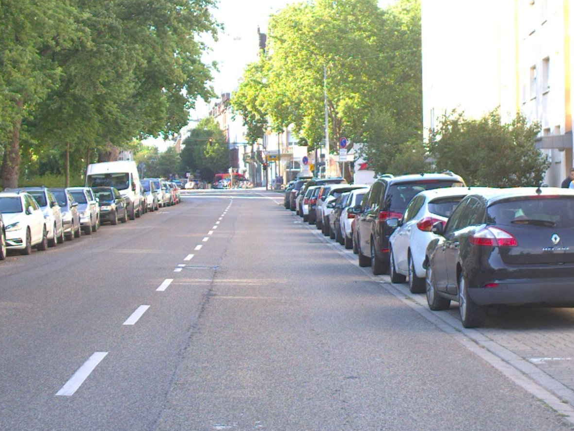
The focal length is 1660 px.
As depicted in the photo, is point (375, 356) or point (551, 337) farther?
point (551, 337)

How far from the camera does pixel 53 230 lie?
3877 centimetres

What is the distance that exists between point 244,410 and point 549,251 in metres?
6.51

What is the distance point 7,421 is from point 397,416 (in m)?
2.59

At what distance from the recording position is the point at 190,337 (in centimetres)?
1672

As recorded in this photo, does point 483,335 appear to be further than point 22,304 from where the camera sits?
No

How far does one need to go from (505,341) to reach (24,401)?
615 centimetres

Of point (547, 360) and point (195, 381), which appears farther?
point (547, 360)

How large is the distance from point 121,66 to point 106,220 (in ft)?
81.3

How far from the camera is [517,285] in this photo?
17.0 meters

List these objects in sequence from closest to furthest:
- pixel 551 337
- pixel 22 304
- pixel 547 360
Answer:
1. pixel 547 360
2. pixel 551 337
3. pixel 22 304

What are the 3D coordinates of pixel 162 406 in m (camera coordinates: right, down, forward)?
(-0.87, 1.32, 11.61)

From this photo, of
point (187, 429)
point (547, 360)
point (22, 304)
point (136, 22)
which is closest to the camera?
point (187, 429)

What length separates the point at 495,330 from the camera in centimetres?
1777

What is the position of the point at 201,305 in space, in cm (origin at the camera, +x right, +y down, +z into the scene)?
(-110, 114, 2136)

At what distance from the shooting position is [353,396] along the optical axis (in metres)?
12.1

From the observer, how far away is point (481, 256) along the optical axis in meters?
17.5

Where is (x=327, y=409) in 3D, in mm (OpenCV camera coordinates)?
(287, 1339, 11589)

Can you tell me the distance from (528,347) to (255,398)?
449 cm

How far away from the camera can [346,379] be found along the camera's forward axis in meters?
13.2

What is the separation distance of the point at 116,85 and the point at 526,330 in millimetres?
60115

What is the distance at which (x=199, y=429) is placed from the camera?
412 inches

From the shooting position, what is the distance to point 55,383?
499 inches
